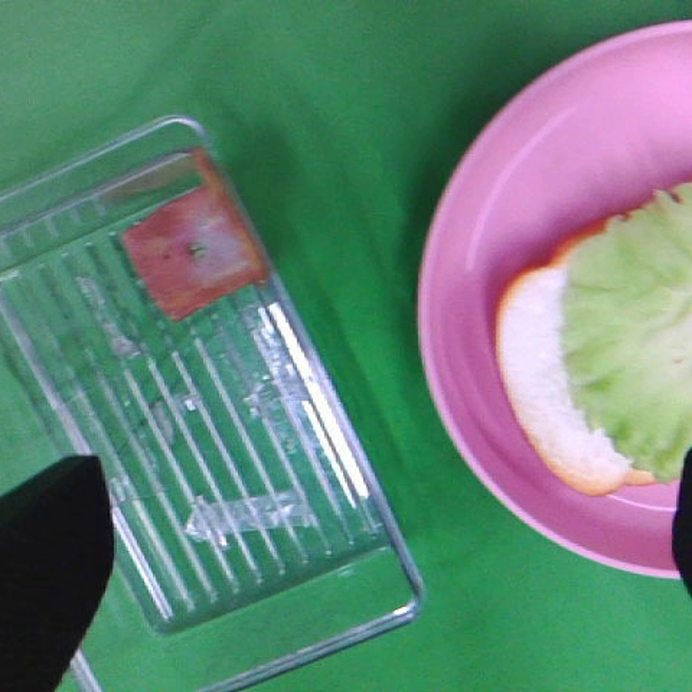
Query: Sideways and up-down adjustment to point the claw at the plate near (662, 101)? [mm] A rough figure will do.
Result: You'd go 106 mm right and 51 mm up.
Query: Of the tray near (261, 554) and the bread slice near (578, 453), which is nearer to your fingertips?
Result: Closest is the bread slice.
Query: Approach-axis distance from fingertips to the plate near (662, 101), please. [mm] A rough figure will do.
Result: 182 mm.
